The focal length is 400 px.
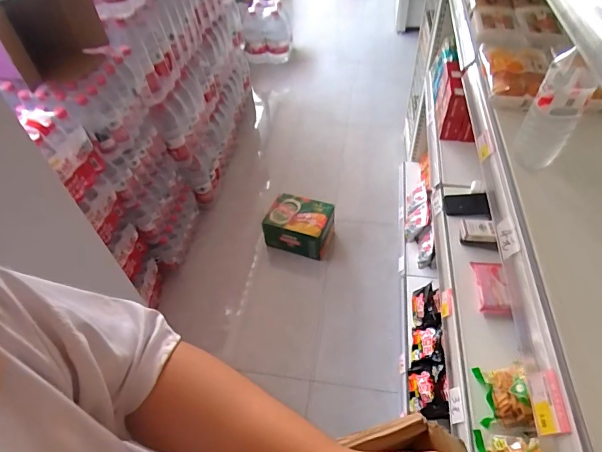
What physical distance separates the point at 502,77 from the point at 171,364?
0.776 metres

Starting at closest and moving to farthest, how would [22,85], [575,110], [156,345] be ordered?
1. [156,345]
2. [575,110]
3. [22,85]

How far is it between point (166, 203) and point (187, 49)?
0.646 m

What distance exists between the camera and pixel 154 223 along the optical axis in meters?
1.571

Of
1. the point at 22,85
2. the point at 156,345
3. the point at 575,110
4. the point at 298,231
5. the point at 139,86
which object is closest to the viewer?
the point at 156,345

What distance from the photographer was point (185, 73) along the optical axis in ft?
5.405

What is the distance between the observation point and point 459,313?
3.138ft

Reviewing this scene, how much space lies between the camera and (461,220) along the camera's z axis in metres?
1.090

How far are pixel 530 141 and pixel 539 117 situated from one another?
1.95 inches

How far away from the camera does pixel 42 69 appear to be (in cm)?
116.4

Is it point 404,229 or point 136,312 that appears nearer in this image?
point 136,312

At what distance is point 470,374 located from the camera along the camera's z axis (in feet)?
2.809

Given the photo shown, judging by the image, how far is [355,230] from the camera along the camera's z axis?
75.97 inches

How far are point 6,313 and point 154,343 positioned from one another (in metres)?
0.154

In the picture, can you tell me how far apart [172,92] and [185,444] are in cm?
144.5

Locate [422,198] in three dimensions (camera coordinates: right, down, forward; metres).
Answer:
(0.518, -0.117, 1.714)

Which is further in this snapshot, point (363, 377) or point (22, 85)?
point (363, 377)

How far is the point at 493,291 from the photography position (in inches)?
37.07

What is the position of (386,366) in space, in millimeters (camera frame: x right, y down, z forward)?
(304, 498, 1423)

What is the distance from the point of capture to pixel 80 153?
1.129m

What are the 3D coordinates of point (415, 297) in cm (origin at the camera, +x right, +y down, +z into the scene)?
(42.4, 26.7, 149.1)

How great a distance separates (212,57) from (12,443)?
2.038 m

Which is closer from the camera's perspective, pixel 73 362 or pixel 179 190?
pixel 73 362
